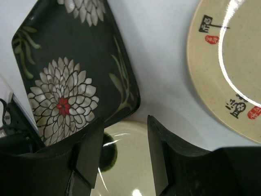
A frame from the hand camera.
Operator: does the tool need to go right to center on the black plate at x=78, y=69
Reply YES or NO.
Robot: NO
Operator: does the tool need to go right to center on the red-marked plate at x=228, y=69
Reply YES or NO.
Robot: YES
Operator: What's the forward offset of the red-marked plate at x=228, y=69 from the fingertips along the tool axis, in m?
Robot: Approx. 0.021 meters
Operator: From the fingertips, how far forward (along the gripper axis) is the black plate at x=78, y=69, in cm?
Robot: Approx. 8.2 centimeters
